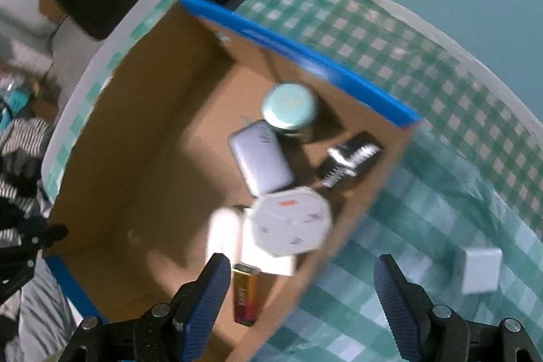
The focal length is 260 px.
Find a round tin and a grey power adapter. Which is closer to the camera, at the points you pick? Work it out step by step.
Round tin: pixel (289, 105), depth: about 19.9 cm
Grey power adapter: pixel (261, 158), depth: about 22.5 cm
Compare the depths: 19.9 < 22.5
Closer: round tin
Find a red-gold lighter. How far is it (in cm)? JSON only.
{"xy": [245, 294], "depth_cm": 23.8}
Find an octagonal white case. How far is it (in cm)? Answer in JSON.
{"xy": [291, 222], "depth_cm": 20.8}
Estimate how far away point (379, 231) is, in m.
0.252
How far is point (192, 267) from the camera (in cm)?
26.6
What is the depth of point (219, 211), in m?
0.242
